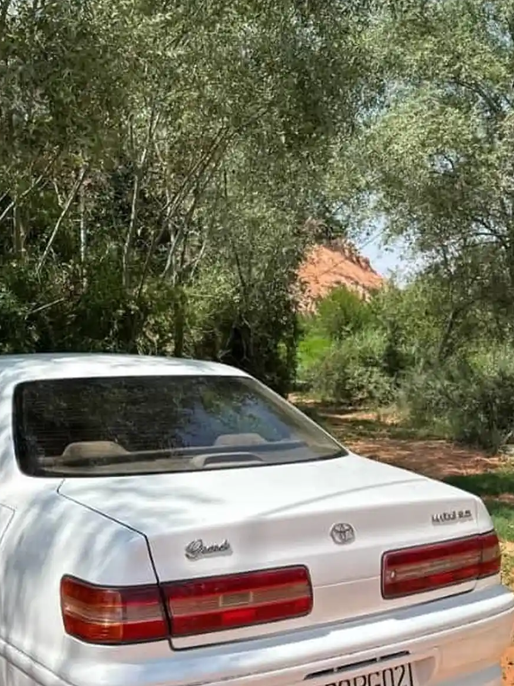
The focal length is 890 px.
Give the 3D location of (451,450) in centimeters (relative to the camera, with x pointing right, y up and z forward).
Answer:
(265, -146, 1216)

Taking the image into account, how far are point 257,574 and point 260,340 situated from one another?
16.1m

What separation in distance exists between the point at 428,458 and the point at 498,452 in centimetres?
112

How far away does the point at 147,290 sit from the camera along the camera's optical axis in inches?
451

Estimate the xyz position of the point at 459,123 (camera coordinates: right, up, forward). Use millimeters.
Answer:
(3145, 3419, 13859)

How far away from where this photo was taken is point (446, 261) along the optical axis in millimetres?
16565

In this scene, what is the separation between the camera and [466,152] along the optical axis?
14.2 metres

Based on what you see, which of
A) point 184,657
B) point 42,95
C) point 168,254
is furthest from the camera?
point 168,254

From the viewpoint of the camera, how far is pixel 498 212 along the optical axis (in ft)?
51.2

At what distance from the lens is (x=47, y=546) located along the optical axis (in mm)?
2686

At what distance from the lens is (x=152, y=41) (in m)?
7.70

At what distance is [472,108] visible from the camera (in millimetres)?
14469

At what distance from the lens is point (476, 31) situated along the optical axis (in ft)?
48.3

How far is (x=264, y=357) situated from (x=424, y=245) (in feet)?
14.5

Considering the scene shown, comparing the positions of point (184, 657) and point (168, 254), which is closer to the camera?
point (184, 657)

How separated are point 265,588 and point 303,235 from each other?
15216 mm

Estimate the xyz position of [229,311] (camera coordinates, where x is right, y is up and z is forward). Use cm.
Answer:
(-54, 61, 1730)

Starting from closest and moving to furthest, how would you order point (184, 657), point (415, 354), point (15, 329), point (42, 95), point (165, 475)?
point (184, 657) → point (165, 475) → point (42, 95) → point (15, 329) → point (415, 354)

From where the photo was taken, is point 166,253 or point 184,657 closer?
point 184,657

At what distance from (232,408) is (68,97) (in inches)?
127

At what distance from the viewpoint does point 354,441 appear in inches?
510

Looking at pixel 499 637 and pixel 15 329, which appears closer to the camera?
pixel 499 637

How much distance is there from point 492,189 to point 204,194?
182 inches
